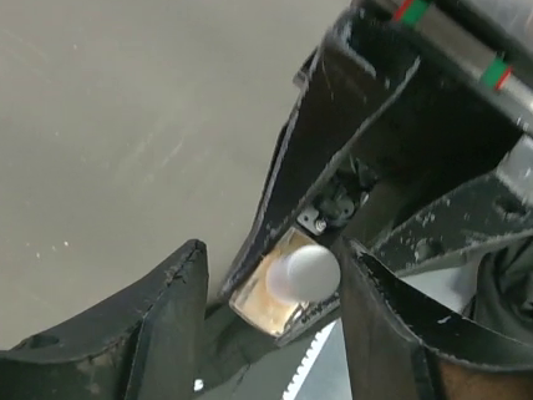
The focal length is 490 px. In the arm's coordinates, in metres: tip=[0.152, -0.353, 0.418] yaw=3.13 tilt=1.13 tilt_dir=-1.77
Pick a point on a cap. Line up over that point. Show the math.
Cap: at (308, 272)
Going straight down, the gripper lands at: (271, 249)
Offset right in the image ≈ 0.005 m
Offset up in the image ≈ -0.008 m
Image right, in the arm's axes = (cos(yaw), sin(yaw)) = (cos(3.13), sin(3.13)) = (-1.000, 0.012)
Image up, in the arm's axes = (-sin(yaw), cos(yaw)) = (-0.012, -1.000)
Move = offset right × image right + offset up × image up = 0.005 × (-1.000, 0.012) + (-0.008) × (-0.012, -1.000) = (-0.005, 0.008) m
New position = tip + move = (0.152, -0.353) + (-0.005, 0.008) = (0.147, -0.345) m
Length of the move = √((-0.005)² + 0.008²) = 0.009 m
Already lined up (within 0.02 m)? 0.009 < 0.02, so yes
